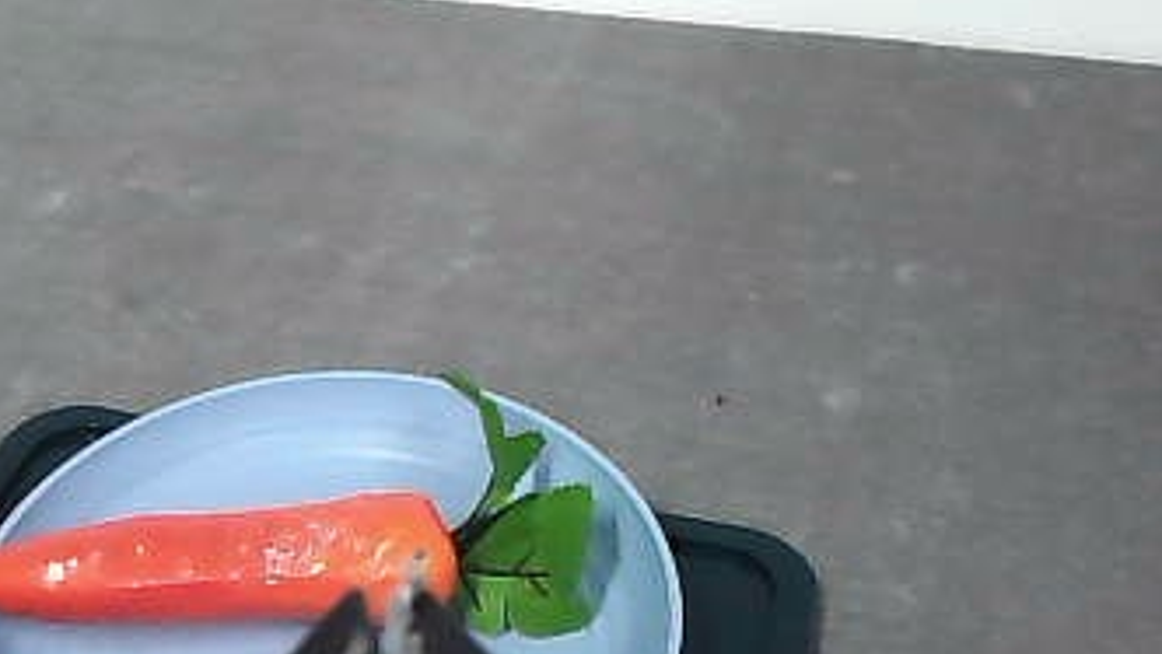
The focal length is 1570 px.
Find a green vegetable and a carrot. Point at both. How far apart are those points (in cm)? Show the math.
Green vegetable: at (523, 543), depth ~ 45.0 cm
Carrot: at (267, 561), depth ~ 43.0 cm
Difference in the image plane ~ 7.1 cm
Depth difference = 45.0 - 43.0 = 2.0 cm
Straight-line distance = sqrt(difference in the image plane**2 + depth difference**2) = sqrt(7.1**2 + 2.0**2) = 7.4 cm
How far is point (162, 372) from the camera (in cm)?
57.0
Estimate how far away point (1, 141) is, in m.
0.713
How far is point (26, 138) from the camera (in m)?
0.716
